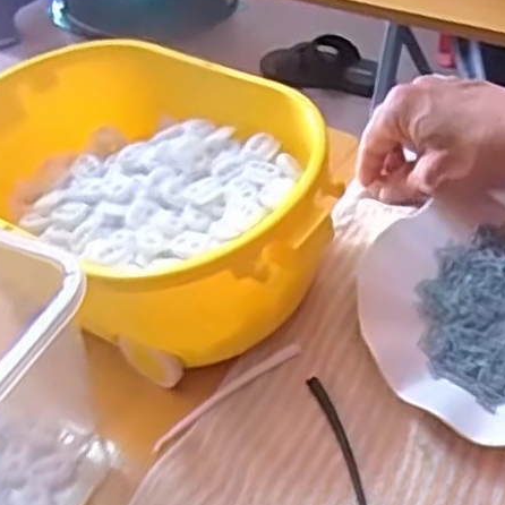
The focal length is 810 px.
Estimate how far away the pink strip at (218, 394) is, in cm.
44.4
